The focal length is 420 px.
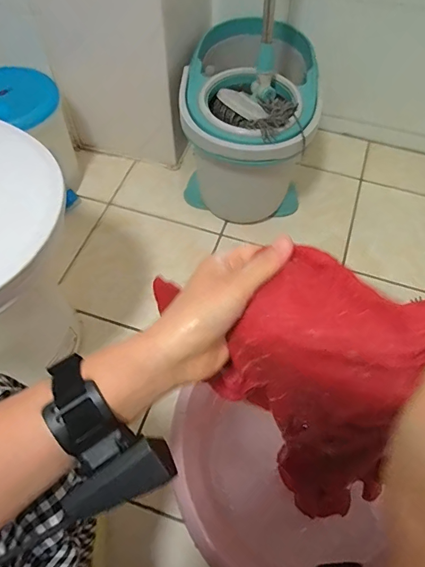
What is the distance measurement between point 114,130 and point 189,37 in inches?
11.93

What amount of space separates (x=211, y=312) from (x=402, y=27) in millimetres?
1248

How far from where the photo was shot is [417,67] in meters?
1.191

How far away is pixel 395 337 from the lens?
24.1 cm

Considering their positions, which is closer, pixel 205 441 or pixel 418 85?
pixel 205 441

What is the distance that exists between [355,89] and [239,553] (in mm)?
1270

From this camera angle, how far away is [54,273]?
101.2 cm

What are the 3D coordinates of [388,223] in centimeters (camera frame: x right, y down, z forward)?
(47.0, -16.2, 111.8)

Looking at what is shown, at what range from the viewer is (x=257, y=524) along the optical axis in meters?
0.738

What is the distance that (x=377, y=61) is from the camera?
48.28 inches

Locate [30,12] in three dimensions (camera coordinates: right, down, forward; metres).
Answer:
(-0.426, -0.635, 0.994)

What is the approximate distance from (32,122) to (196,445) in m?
0.757

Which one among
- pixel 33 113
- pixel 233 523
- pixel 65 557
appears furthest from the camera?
pixel 33 113

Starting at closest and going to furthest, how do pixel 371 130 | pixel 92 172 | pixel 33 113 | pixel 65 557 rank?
pixel 65 557 < pixel 33 113 < pixel 92 172 < pixel 371 130

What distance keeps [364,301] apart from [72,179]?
1.006 metres

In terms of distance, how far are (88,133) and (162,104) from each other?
9.26 inches

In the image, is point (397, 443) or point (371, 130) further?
point (371, 130)

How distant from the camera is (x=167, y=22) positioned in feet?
3.065

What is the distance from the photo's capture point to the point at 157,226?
1086mm

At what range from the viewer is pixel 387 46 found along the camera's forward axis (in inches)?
46.92

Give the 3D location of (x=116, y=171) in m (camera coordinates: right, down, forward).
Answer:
(-0.267, -0.313, 1.181)

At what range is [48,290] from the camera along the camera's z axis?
1.010 metres
